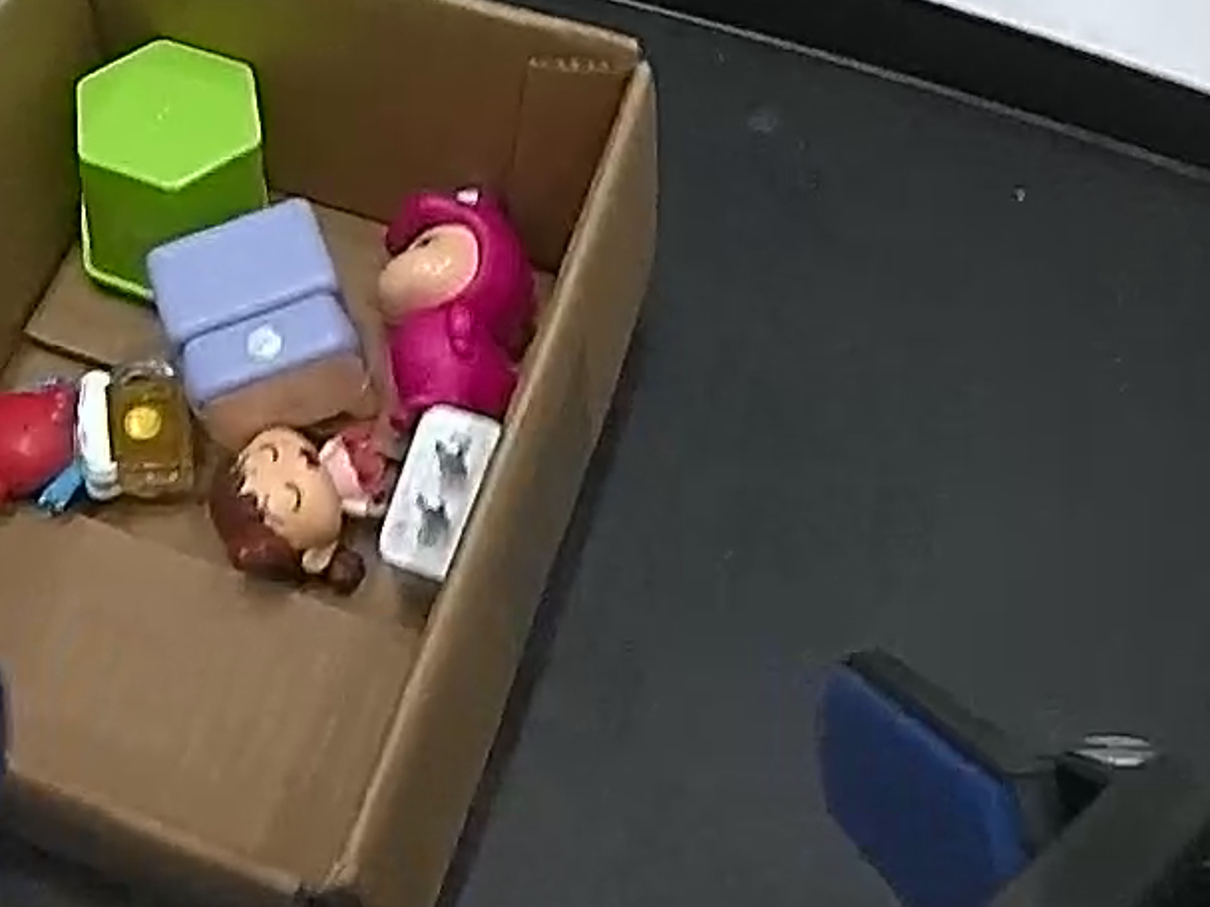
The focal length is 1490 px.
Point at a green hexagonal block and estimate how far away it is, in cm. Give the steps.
Position in the image: (170, 146)
Endpoints: (77, 173), (266, 161)
Size in pixels = √((266 − 77)² + (173 − 161)²) = 189 px
Physical size ≈ 4.7 cm
Depth = focal length × physical size / size in pixels = 1490 × 4.7 / 189 = 37.1 cm
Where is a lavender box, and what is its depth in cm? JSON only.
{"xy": [259, 305], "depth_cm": 34.9}
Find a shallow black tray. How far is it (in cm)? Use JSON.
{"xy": [966, 394], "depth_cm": 39.0}
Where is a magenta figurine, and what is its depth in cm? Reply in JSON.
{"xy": [458, 295], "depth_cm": 36.5}
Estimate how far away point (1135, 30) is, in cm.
45.1
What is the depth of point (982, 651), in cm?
35.4
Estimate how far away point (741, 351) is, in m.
0.401
